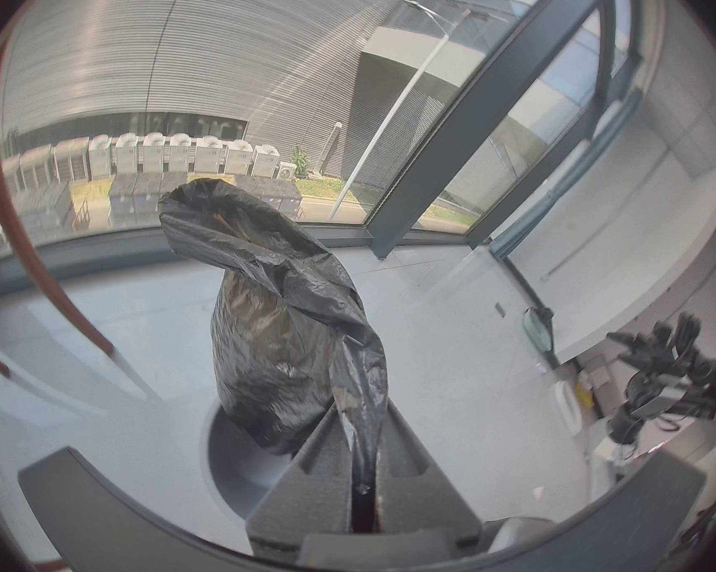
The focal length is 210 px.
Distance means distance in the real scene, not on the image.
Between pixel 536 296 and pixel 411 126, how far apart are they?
2927mm

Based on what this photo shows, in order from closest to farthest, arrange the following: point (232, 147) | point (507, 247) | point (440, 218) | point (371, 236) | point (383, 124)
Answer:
point (232, 147) → point (383, 124) → point (371, 236) → point (440, 218) → point (507, 247)

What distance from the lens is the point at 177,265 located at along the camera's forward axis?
0.47 metres

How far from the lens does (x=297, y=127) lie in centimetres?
45.6

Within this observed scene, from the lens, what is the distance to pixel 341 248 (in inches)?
34.31

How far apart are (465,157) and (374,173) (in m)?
0.34

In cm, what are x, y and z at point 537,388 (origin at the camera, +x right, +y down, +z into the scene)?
(121.1, 69.0, 110.0)

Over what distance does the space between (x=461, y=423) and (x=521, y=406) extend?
1.940ft

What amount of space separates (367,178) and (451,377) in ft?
2.67

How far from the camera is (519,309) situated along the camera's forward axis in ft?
5.91

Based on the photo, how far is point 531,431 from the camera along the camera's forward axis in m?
0.80

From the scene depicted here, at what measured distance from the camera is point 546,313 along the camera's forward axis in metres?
1.78

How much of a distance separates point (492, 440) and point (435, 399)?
0.36 m

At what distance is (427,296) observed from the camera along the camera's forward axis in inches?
39.32

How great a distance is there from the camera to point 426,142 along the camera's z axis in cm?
69.3

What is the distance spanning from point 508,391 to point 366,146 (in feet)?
4.16

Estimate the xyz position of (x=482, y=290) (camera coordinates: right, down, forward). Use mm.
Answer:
(945, 31, 1489)

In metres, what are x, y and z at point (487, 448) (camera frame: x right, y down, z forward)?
(0.486, 0.610, 0.607)

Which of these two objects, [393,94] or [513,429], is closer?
[393,94]

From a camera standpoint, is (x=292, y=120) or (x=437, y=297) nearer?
(x=292, y=120)

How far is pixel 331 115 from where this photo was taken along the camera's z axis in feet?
1.54

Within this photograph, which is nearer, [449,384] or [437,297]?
[449,384]

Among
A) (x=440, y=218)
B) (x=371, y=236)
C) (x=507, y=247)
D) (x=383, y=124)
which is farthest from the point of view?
(x=507, y=247)
